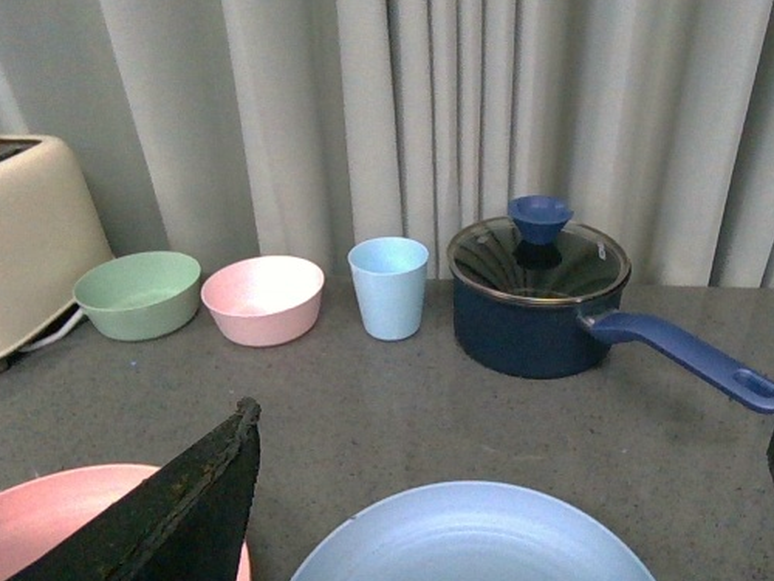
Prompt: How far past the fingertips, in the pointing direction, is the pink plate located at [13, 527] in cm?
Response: About 17.9 centimetres.

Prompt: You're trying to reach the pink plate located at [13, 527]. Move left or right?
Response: Left.

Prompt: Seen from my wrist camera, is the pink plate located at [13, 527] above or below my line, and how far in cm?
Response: Down: 24.9 centimetres.

